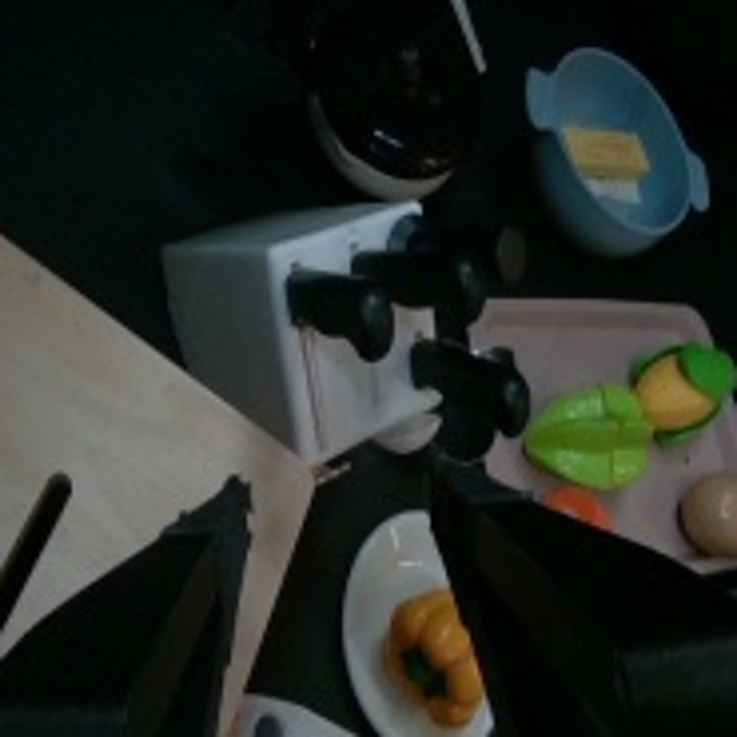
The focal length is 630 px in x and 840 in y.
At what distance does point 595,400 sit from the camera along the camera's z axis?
0.363 meters

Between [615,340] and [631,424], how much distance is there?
3.07 inches

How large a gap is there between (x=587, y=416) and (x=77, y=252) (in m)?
0.283

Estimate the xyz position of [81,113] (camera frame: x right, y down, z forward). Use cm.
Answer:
(-15.6, -10.4, 33.3)

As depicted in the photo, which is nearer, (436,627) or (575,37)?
(436,627)

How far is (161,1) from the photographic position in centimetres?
37.4

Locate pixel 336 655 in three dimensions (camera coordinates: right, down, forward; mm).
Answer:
(-16, 105, 299)

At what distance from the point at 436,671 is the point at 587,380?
0.193 m

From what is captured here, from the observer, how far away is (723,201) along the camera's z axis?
515mm

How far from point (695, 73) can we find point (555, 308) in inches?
9.25

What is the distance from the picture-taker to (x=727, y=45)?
0.509m

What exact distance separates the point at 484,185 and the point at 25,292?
0.304 metres

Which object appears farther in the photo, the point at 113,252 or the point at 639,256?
the point at 639,256

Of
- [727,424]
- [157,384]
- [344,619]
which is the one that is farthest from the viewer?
[727,424]

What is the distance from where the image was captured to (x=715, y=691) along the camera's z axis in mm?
73

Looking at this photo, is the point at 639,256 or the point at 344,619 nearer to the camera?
the point at 344,619

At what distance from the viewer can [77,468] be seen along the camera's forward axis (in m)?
0.191

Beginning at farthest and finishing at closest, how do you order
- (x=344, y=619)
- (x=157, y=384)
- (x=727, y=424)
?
1. (x=727, y=424)
2. (x=344, y=619)
3. (x=157, y=384)

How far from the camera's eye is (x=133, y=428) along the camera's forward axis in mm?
201

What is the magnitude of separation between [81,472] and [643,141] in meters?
0.407

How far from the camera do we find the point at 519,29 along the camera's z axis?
487 mm

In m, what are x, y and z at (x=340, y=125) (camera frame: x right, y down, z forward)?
(-0.016, -0.103, 0.355)

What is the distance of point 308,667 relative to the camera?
29.3cm
